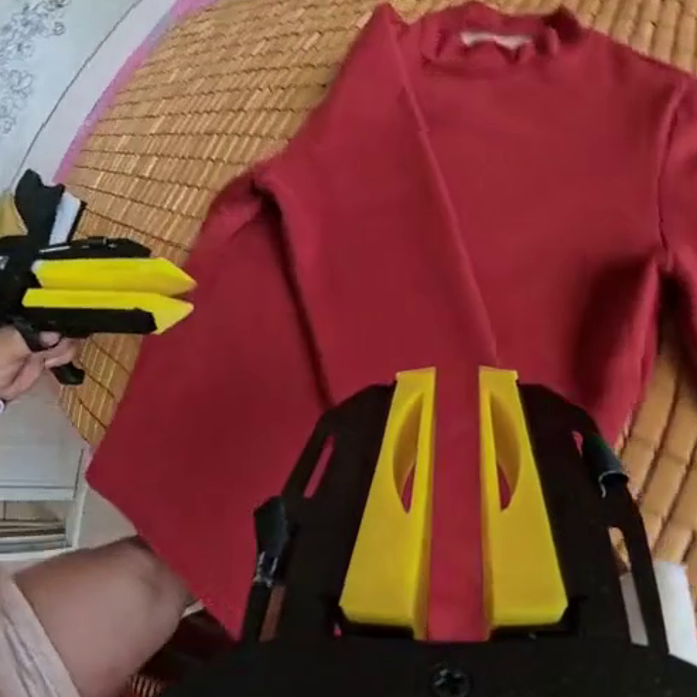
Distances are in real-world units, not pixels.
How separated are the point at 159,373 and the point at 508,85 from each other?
1.442 ft

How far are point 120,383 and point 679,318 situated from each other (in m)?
0.580

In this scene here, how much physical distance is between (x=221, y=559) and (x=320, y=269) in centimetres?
26.3

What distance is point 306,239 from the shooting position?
0.346 m

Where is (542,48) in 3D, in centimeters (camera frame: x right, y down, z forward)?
(17.4, -31.1, 30.4)

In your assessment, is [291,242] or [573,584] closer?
[573,584]

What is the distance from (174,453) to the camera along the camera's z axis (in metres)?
0.358

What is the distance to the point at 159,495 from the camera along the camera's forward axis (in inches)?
14.14

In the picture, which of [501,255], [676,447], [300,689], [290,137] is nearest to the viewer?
[300,689]

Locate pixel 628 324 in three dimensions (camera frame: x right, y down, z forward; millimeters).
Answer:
(180, -18, 213)

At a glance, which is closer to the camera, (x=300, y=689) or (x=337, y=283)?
(x=300, y=689)

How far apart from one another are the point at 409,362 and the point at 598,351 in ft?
0.442

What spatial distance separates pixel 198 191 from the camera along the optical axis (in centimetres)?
48.1

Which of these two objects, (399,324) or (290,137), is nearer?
(399,324)

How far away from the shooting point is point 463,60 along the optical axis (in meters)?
0.341

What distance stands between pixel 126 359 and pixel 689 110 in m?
0.658

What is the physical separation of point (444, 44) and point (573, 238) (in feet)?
0.915

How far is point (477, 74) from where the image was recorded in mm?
331

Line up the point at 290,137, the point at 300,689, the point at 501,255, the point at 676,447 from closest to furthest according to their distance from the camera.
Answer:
the point at 300,689, the point at 676,447, the point at 501,255, the point at 290,137

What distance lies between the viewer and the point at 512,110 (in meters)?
0.305

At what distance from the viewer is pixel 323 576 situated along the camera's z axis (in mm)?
64

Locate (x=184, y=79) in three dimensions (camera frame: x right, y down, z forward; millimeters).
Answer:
(-326, -480, 621)

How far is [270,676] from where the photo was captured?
4.5 cm
